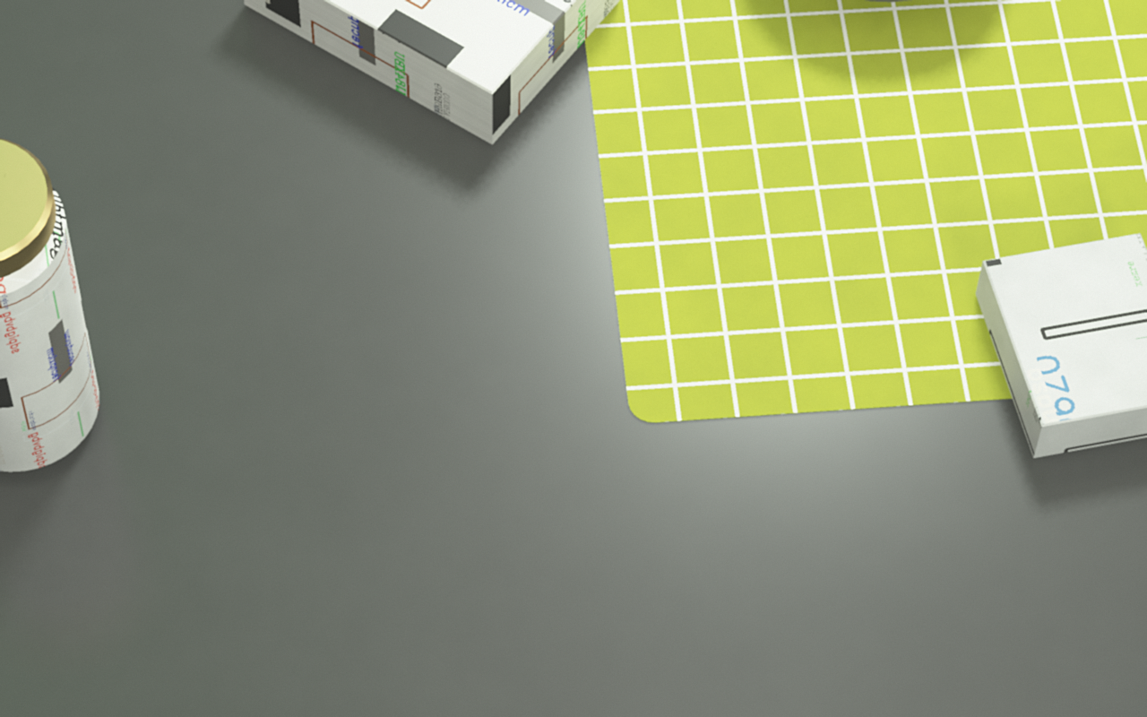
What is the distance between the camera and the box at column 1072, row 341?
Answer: The depth is 4.4 feet.
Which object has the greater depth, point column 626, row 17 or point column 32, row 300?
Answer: Point column 626, row 17 sits farther back.
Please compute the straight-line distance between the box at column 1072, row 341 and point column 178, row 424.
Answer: It's about 1.2 feet.
